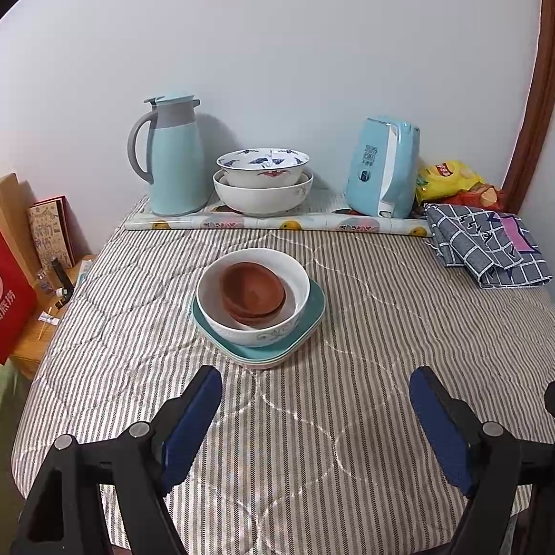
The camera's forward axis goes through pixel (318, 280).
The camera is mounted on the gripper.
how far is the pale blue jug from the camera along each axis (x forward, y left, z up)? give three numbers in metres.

(0.475, 0.263, 0.226)

